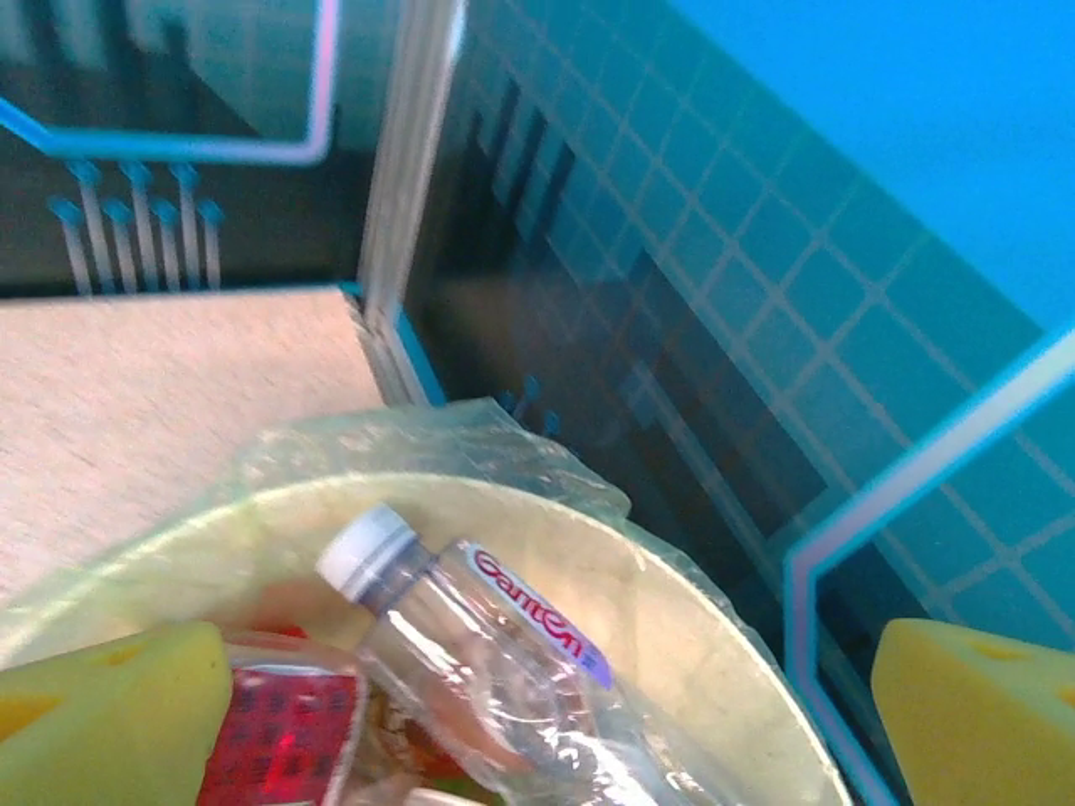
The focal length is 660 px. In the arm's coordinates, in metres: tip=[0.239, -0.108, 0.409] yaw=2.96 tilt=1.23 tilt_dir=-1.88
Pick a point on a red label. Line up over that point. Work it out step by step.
Red label: pixel (277, 739)
Spot straight below the gripper: below the picture
Gap right in the picture: about -0.039 m
Gap up in the picture: about 0.019 m
Picture right, in the arm's axes = (cos(yaw), sin(yaw)) = (cos(2.96), sin(2.96)) = (-0.984, 0.181)
Picture up, in the arm's axes = (-sin(yaw), cos(yaw)) = (-0.181, -0.984)
Move = gap right * picture right + gap up * picture up = -0.039 * (-0.984, 0.181) + 0.019 * (-0.181, -0.984) = (0.035, -0.026) m
Target = tip + move = (0.239, -0.108) + (0.035, -0.026) = (0.274, -0.134) m
Length of the move = sqrt(0.035^2 + (-0.026)^2) = 0.044 m
Lined up to begin with (within 0.02 m)? 0.044 >= 0.02, so no
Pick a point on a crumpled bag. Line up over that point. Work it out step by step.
Crumpled bag: pixel (456, 440)
Spot straight below the gripper: below the picture
Gap right in the picture: about -0.003 m
Gap up in the picture: about 0.113 m
Picture right, in the arm's axes = (cos(yaw), sin(yaw)) = (cos(2.96), sin(2.96)) = (-0.984, 0.181)
Picture up, in the arm's axes = (-sin(yaw), cos(yaw)) = (-0.181, -0.984)
Move = gap right * picture right + gap up * picture up = -0.003 * (-0.984, 0.181) + 0.113 * (-0.181, -0.984) = (-0.018, -0.112) m
Target = tip + move = (0.239, -0.108) + (-0.018, -0.112) = (0.221, -0.220) m
Length of the move = sqrt((-0.018)^2 + (-0.112)^2) = 0.113 m
Lined up to begin with (within 0.02 m)? 0.113 >= 0.02, so no
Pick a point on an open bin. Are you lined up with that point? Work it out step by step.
Open bin: pixel (689, 588)
Spot straight below the gripper: below the picture
Gap right in the picture: about 0.087 m
Gap up in the picture: about 0.074 m
Picture right, in the arm's axes = (cos(yaw), sin(yaw)) = (cos(2.96), sin(2.96)) = (-0.984, 0.181)
Picture up, in the arm's axes = (-sin(yaw), cos(yaw)) = (-0.181, -0.984)
Move = gap right * picture right + gap up * picture up = 0.087 * (-0.984, 0.181) + 0.074 * (-0.181, -0.984) = (-0.099, -0.057) m
Target = tip + move = (0.239, -0.108) + (-0.099, -0.057) = (0.140, -0.165) m
Length of the move = sqrt((-0.099)^2 + (-0.057)^2) = 0.114 m
Lined up (within 0.02 m)? 0.114 >= 0.02, so no
